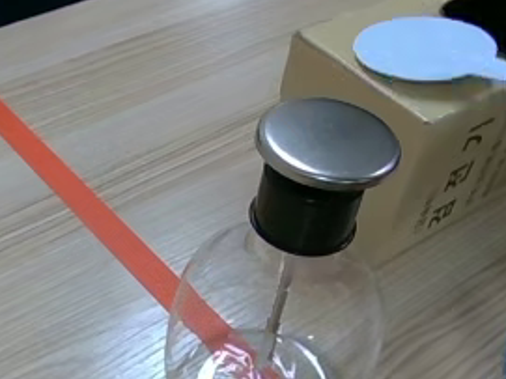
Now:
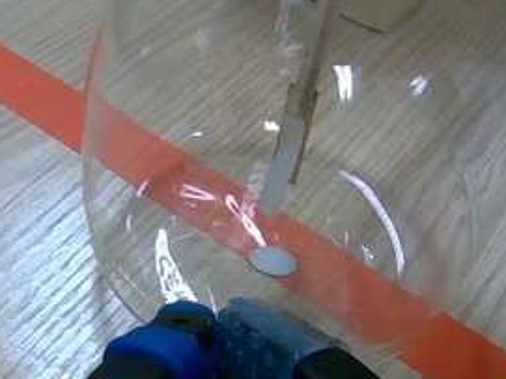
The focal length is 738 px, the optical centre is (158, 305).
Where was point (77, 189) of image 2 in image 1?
[164, 339]
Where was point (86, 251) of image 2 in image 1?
[162, 373]
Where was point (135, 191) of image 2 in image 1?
[196, 344]
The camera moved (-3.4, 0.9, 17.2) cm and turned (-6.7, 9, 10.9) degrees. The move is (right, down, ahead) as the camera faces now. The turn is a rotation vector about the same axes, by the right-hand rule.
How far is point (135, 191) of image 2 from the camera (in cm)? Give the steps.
In image 1: (196, 344)
Lens distortion: small
With the camera's turn undone = (196, 344) rotated by (6.7, -9, -10.9) degrees = (79, 261)
Parallax in y = 261 - 191 = 70 px
Pixels from centre = 261 - 305 = -44 px
Depth = (focal length · move down - pixels from centre · move ahead) / parallax = (738 · 0.9 - (-44) · 17.2) / 70 = (664.2 - (-756.8)) / 70 = 1421 / 70 = 20.3 cm
